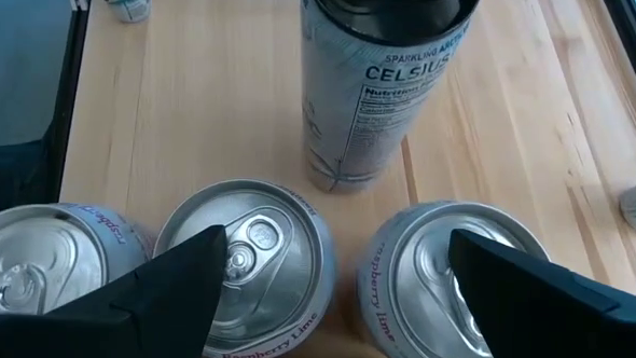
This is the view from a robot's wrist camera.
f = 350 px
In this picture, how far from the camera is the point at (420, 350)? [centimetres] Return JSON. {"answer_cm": 10.6}
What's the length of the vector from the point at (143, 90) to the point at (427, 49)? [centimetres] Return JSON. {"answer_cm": 23.5}
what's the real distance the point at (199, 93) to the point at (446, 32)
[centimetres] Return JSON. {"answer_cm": 21.1}
